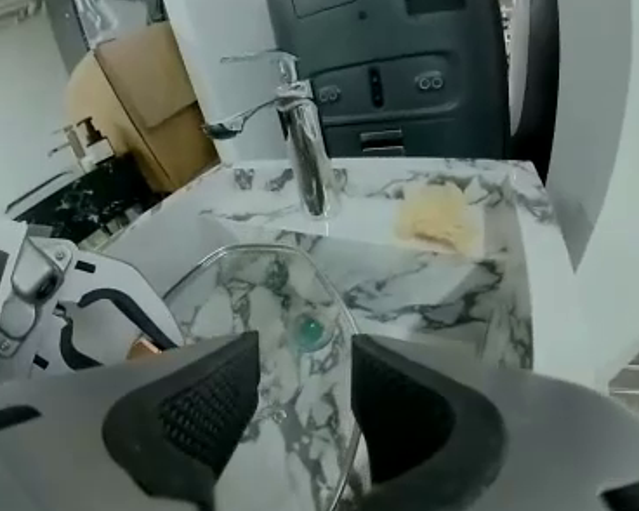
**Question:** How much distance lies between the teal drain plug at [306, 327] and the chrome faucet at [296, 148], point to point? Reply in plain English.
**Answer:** Looks like 0.231 meters.

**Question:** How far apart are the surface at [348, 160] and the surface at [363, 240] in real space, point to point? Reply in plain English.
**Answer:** Around 0.122 meters.

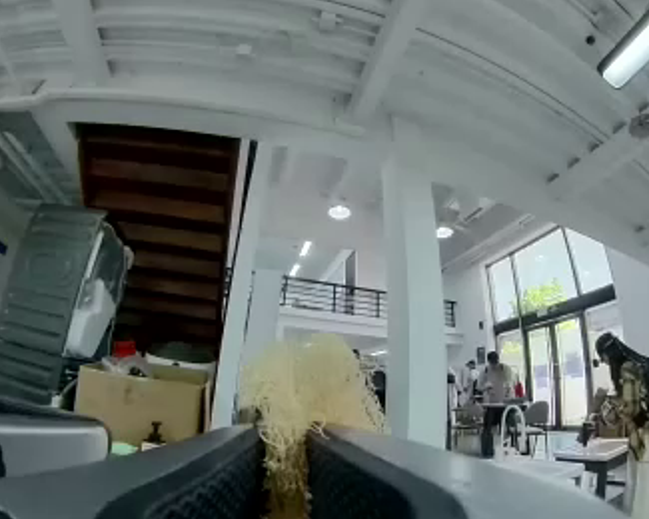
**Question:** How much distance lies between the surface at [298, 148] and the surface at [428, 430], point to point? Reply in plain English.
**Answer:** Looks like 1.933 meters.

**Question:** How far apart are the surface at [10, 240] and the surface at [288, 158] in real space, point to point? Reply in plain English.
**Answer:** Around 3.471 meters.

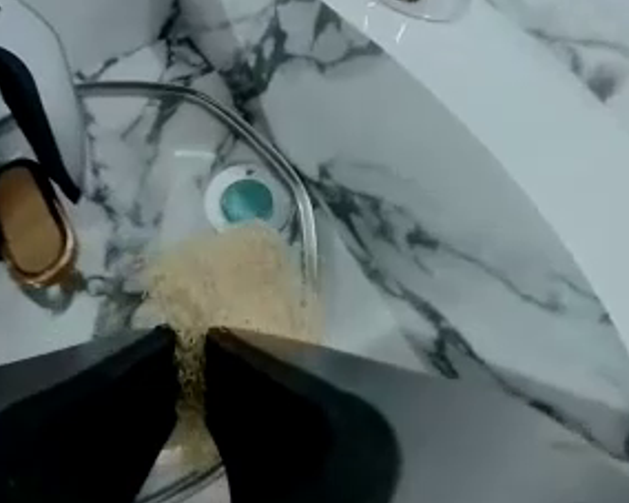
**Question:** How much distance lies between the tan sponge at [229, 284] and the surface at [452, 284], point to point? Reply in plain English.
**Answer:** Looks like 0.099 meters.

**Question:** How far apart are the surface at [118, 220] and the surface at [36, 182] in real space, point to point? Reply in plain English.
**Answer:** Around 0.078 meters.

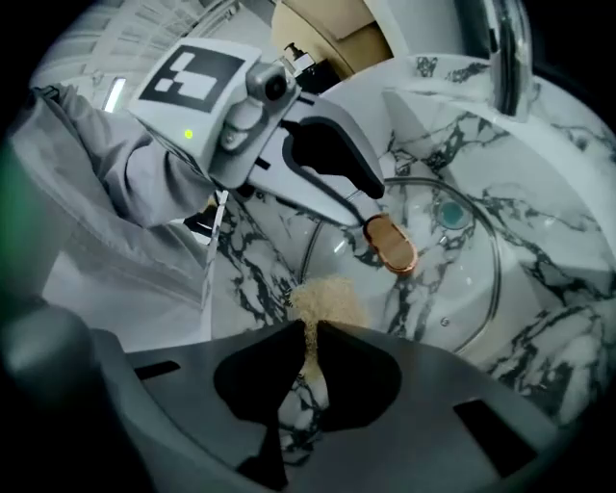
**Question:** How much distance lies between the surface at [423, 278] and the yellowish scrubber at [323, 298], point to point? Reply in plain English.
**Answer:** Looks like 0.146 meters.

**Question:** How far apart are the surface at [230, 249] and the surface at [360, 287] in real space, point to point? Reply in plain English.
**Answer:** Around 0.189 meters.

